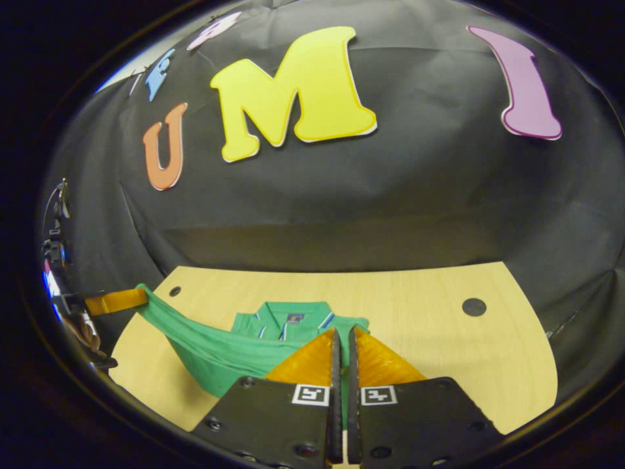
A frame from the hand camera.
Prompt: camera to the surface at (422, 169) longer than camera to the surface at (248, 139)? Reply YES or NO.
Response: NO

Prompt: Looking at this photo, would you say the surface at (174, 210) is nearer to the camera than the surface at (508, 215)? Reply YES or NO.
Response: NO

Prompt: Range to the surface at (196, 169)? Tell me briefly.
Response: Around 0.464 metres.

